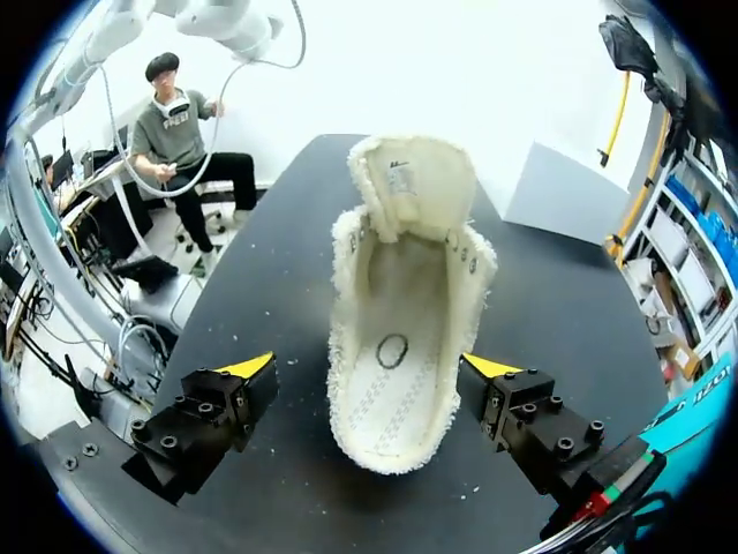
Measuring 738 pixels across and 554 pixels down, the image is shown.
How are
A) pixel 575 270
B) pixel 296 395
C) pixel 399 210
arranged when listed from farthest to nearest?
1. pixel 575 270
2. pixel 399 210
3. pixel 296 395

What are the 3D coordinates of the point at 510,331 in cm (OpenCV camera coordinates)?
(13.6, 5.7, 20.6)

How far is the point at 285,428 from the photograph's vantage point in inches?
5.43

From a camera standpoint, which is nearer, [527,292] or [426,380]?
[426,380]

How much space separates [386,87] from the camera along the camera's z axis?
1.076 m

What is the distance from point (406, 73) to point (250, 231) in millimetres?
1321

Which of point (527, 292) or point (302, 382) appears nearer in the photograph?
point (302, 382)

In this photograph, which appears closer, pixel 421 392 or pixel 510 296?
pixel 421 392

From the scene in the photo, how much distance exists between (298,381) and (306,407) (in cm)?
2.2

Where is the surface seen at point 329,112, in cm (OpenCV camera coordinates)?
(-24.8, -95.6, 120.7)

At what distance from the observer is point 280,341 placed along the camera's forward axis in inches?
7.35

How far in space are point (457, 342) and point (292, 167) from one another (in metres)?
0.433

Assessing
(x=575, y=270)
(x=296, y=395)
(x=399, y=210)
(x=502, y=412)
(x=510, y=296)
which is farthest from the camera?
(x=575, y=270)

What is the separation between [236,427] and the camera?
0.063m

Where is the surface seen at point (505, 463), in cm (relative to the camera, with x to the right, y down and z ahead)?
(10.1, 14.3, 12.0)

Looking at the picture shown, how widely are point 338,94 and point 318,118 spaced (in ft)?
0.644

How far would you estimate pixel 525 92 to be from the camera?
0.933 m

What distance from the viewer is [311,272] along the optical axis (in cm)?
24.1

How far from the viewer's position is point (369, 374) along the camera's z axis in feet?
0.530

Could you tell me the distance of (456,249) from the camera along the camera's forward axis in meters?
0.169

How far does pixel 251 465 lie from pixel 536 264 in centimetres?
37.9

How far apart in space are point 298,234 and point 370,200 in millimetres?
159

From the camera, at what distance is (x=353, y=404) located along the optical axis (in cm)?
14.0
